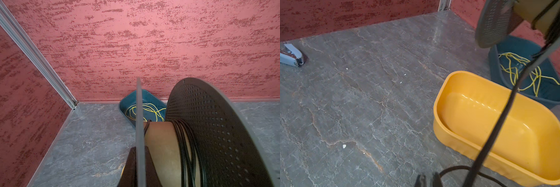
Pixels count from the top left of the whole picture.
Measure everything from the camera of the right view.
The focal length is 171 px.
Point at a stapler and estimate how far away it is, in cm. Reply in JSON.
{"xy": [287, 58], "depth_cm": 38.7}
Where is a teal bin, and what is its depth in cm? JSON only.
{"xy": [553, 94], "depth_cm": 43.0}
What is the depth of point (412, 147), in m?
0.327
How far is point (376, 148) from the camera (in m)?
0.314
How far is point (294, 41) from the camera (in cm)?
45.3
